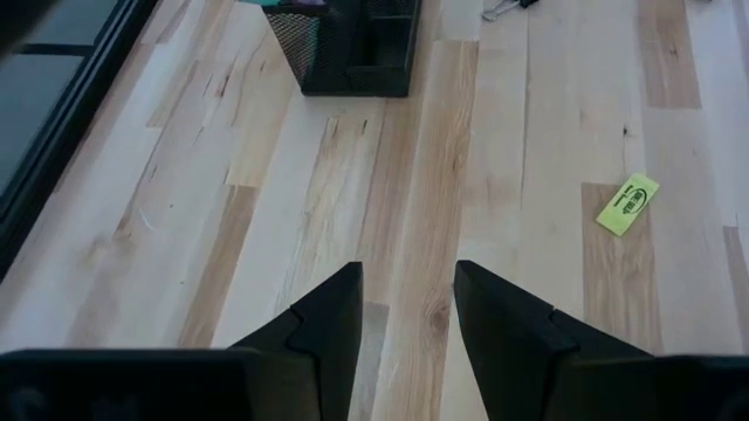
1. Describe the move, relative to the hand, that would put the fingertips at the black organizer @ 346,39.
left by 37 mm, up by 86 mm and forward by 258 mm
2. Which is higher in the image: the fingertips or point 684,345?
the fingertips
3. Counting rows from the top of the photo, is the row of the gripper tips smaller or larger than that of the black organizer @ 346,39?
larger
